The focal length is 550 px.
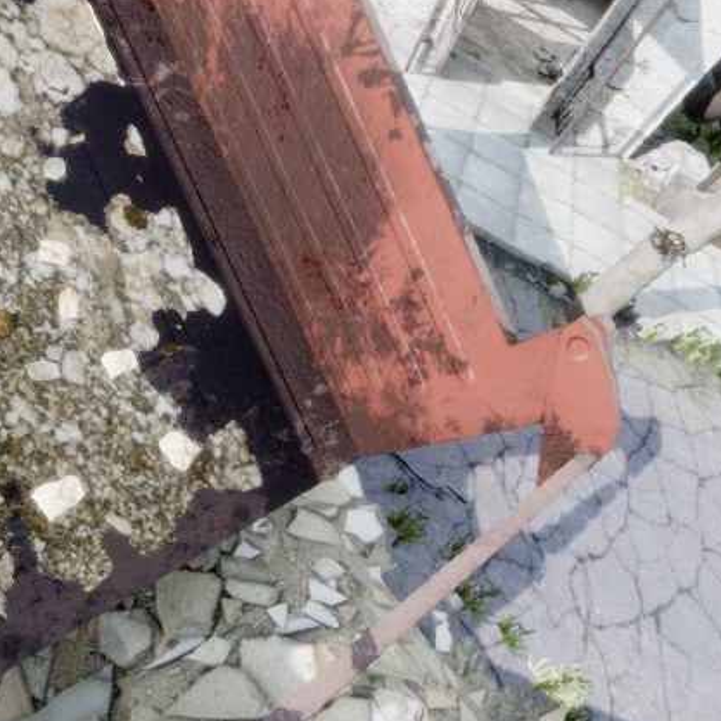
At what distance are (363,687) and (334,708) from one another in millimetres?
259

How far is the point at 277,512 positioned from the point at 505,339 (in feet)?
8.55

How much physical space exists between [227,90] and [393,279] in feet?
5.03

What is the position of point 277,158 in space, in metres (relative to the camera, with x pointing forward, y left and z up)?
(3.13, 0.47, 1.10)

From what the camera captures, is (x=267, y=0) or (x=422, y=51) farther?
(x=422, y=51)

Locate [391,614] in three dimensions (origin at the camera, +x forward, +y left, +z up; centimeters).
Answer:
(154, -9, -73)

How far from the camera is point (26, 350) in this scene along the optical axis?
2.52m

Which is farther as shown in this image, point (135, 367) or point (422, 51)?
point (422, 51)

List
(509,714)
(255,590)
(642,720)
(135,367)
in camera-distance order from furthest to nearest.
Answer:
1. (642,720)
2. (509,714)
3. (255,590)
4. (135,367)

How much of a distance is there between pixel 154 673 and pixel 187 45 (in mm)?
3792

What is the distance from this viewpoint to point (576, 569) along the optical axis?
5.48 m

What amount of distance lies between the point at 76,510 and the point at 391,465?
3.28m

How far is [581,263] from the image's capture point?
8815 mm

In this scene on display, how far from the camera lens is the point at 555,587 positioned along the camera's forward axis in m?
5.26

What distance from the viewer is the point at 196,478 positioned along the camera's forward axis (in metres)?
2.81

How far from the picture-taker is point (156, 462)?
2718 millimetres

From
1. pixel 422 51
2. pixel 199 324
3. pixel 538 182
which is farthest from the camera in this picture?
pixel 422 51

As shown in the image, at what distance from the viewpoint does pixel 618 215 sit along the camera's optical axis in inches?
403

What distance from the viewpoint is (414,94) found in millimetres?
9732

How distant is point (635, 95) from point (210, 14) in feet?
33.3

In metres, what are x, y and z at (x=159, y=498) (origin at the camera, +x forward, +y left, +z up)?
(2.68, 1.02, -0.71)

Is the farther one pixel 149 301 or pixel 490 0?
pixel 490 0

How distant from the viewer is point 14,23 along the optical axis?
9.58ft
